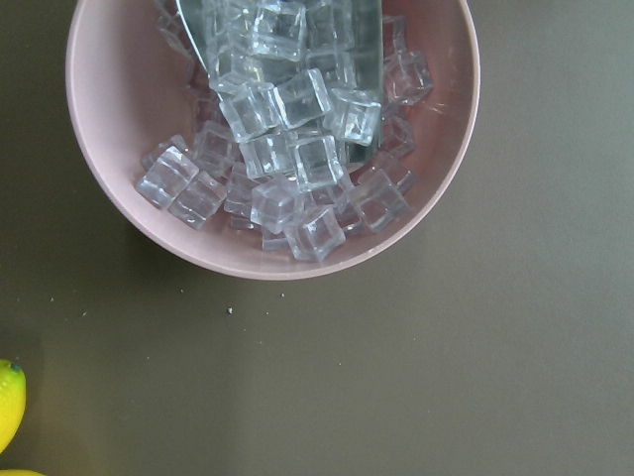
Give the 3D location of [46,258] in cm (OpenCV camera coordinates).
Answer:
(-18.5, 1.5, 31.2)

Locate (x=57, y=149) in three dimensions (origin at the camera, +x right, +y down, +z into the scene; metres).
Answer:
(-0.178, -0.060, 0.313)

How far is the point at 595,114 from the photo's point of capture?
32.4 centimetres

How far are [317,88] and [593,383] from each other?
0.282 m

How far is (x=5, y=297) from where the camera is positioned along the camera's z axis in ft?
1.018

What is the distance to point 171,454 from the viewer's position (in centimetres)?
31.3

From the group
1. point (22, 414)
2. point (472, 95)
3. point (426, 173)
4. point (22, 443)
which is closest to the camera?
point (472, 95)

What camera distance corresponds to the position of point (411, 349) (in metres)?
0.319

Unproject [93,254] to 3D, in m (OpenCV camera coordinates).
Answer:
(-0.153, 0.012, 0.313)

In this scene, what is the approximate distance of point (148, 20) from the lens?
0.841 feet

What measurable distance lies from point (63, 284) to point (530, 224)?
0.325m

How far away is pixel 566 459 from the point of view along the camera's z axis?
1.059ft

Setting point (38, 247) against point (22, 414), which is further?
point (38, 247)

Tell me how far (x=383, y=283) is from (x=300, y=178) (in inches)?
4.64

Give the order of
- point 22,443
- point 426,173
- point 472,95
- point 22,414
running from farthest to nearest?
1. point 22,443
2. point 22,414
3. point 426,173
4. point 472,95

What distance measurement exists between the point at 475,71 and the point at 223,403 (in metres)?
0.258

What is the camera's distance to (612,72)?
32.4 centimetres

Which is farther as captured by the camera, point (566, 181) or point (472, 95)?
point (566, 181)

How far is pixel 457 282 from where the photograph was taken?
1.050 feet

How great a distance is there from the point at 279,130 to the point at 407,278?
0.146 meters

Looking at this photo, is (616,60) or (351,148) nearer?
(351,148)

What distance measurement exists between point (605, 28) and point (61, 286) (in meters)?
0.421

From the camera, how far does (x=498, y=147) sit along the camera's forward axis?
0.321 meters
